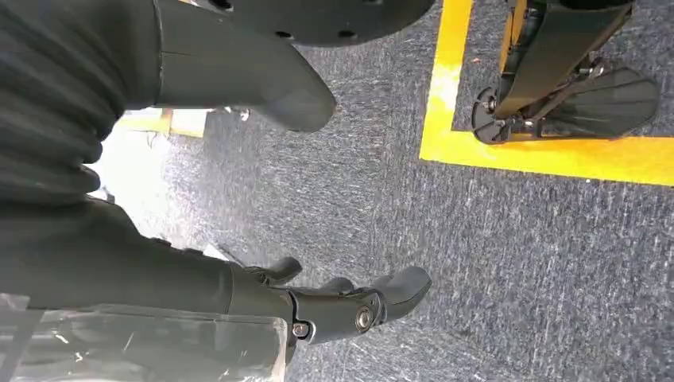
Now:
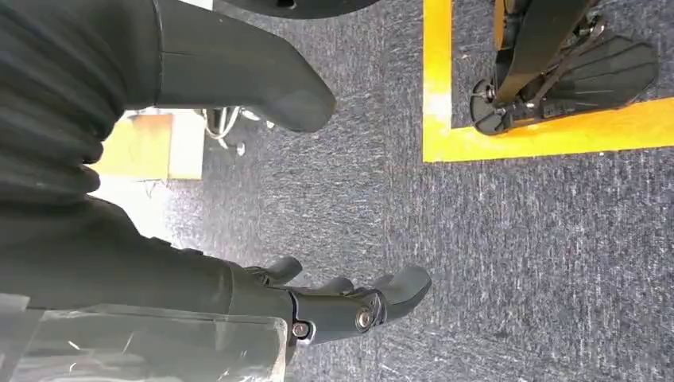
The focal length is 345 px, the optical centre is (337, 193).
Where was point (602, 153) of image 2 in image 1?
[588, 180]
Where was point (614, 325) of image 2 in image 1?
[567, 341]
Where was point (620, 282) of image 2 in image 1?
[580, 304]
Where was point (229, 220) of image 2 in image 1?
[225, 183]
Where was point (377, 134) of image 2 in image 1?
[379, 123]
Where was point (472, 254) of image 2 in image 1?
[451, 254]
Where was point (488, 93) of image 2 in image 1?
[490, 104]
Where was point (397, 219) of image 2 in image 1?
[385, 209]
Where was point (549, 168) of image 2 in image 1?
[537, 186]
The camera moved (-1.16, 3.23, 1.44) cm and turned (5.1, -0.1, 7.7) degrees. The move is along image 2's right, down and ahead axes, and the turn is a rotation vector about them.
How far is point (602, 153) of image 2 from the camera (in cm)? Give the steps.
Same point in image 1: (588, 180)
Lens distortion: small
With the camera's turn undone = (588, 180) rotated by (-5.1, 0.1, -7.7) degrees = (586, 177)
Parallax in y = 177 - 153 = 24 px
Pixels from centre = 177 - 193 = -16 px
Depth = (focal length * move down - pixels from centre * move ahead) / parallax = (345 * 3.23 - (-16) * 1.44) / 24 = (1114.35 - (-23.04)) / 24 = 1137.39 / 24 = 47.4 cm
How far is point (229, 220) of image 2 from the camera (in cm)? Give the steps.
Same point in image 1: (225, 183)
Lens distortion: small
With the camera's turn undone = (225, 183) rotated by (-5.1, 0.1, -7.7) degrees = (227, 229)
Parallax in y = 229 - 220 = 9 px, too small to triangulate
Estimated depth ~ 128.5 cm
